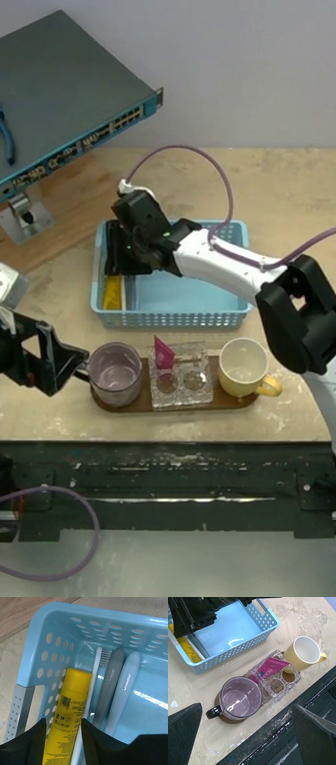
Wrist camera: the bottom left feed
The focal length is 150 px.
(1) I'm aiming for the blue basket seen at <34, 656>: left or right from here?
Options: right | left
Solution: left
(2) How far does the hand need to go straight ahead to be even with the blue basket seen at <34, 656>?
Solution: 1.3cm.
